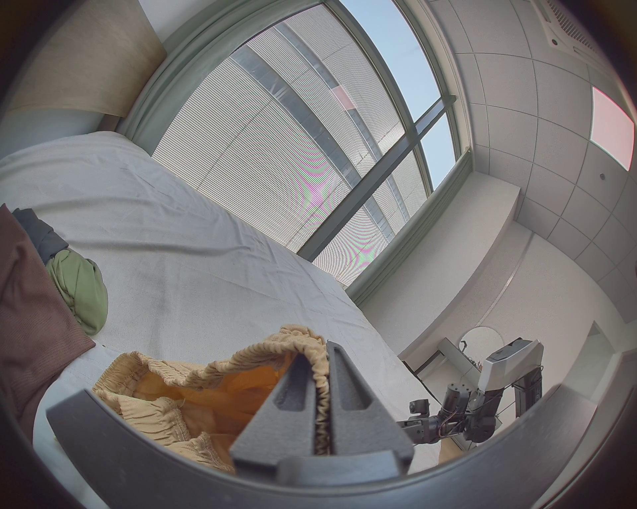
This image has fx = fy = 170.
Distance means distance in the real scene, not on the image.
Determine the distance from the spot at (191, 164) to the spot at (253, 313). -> 988mm
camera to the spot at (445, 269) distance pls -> The spot at (445, 269) sits about 1738mm away.
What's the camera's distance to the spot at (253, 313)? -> Around 426mm.
